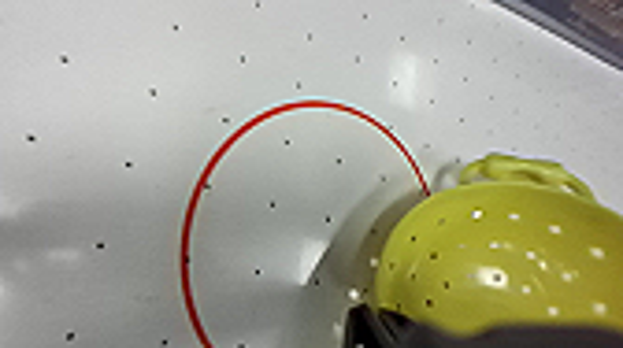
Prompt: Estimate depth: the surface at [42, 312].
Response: The distance from the camera to the surface at [42, 312] is 9.7 centimeters.

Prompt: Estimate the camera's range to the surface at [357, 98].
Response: The surface at [357, 98] has a depth from the camera of 16.3 centimeters.

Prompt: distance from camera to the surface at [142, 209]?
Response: The camera sees the surface at [142, 209] at a depth of 11.2 centimeters.

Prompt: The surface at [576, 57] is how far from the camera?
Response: The surface at [576, 57] lies at roughly 28.3 centimeters from the camera.

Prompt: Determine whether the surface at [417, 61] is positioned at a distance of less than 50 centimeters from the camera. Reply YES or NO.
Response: YES.

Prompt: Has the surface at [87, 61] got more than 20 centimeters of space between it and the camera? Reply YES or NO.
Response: NO.

